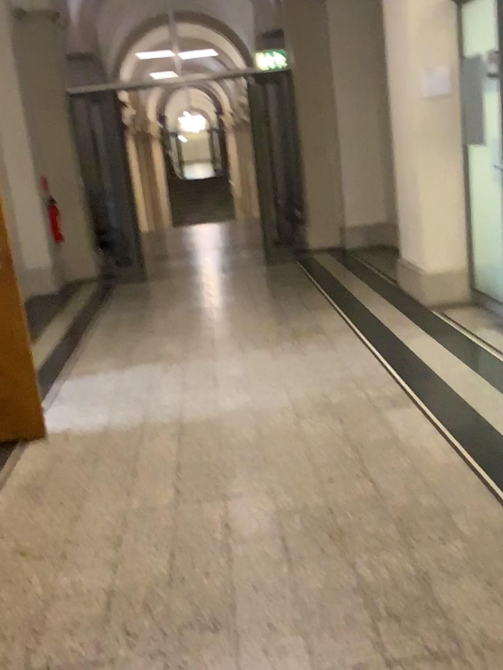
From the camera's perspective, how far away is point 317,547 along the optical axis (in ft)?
9.53

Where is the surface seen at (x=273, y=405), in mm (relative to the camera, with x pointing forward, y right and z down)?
(4502, 121, 376)

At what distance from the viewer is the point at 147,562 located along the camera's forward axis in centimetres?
293

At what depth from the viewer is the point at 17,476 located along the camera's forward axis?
3931mm

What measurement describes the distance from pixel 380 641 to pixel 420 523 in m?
0.74

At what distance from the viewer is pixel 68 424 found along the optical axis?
459 cm

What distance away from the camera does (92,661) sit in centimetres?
239

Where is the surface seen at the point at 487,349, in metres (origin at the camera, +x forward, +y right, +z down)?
(4.96, 1.40, 0.09)

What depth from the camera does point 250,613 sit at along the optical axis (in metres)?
2.53

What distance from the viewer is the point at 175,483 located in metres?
3.62

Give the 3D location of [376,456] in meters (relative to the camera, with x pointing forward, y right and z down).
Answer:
(3.65, 0.55, 0.53)

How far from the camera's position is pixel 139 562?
2.94 m

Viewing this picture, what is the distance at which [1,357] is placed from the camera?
14.2 ft
